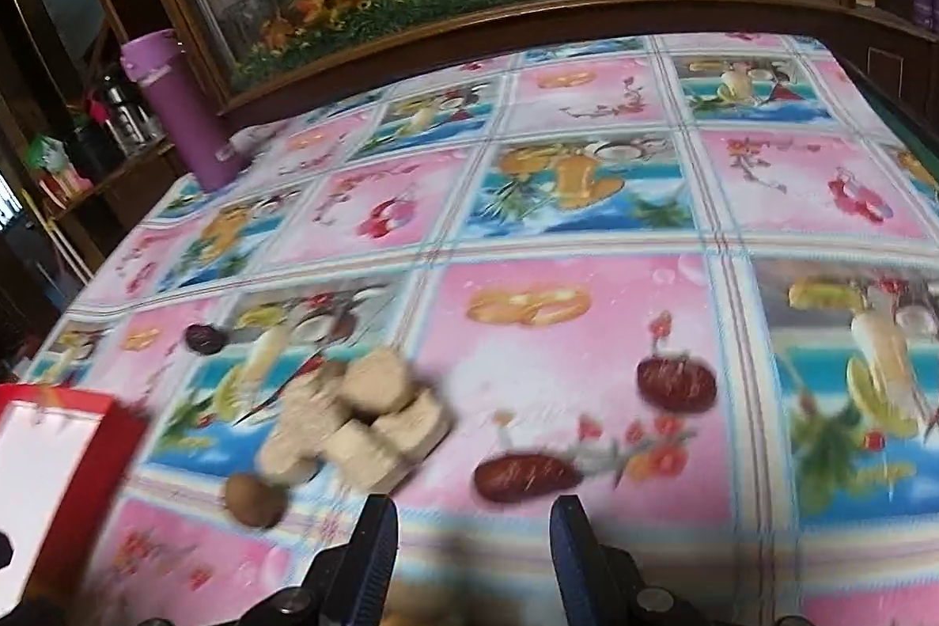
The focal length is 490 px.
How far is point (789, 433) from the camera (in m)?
0.137
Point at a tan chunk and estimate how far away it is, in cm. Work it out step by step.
Position in the image: (380, 380)
Edge pixels: (348, 403), (408, 366)
Size in the image = √((408 - 348)² + (403 - 366)²) = 70 px
Real size ≈ 2.4 cm
Depth = focal length · real size / size in the image = 490 · 2.4 / 70 = 16.8 cm
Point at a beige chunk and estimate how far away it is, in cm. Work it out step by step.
Position in the image: (419, 426)
Edge pixels: (402, 410), (435, 445)
Size in the image = √((435 - 402)² + (445 - 410)²) = 48 px
Real size ≈ 1.7 cm
Depth = focal length · real size / size in the image = 490 · 1.7 / 48 = 17.4 cm
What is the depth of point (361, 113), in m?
0.470
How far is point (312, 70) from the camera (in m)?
1.065
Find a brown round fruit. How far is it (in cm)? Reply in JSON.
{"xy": [251, 502], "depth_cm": 16.1}
